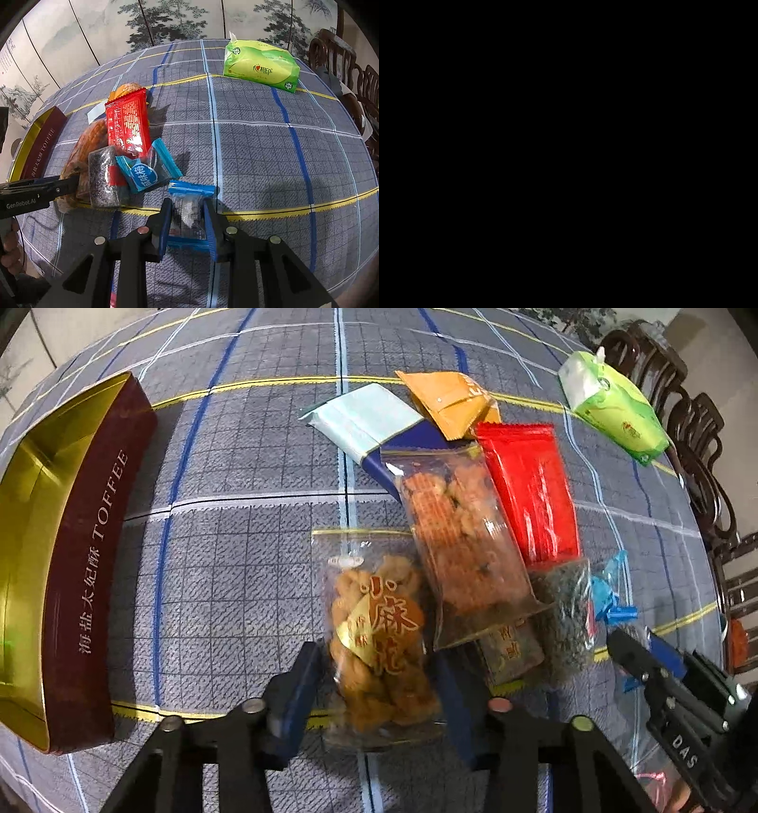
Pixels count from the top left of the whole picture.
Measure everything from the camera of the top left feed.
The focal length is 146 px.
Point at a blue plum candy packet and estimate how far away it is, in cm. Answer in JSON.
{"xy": [145, 175], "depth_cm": 12.4}
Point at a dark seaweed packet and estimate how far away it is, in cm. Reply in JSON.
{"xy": [103, 177], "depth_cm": 12.0}
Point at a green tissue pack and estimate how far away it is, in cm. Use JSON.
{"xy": [260, 66], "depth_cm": 16.9}
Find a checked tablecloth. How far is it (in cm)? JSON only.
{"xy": [260, 154], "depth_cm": 14.3}
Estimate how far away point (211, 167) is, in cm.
14.4
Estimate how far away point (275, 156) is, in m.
0.139
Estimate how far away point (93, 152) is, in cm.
12.7
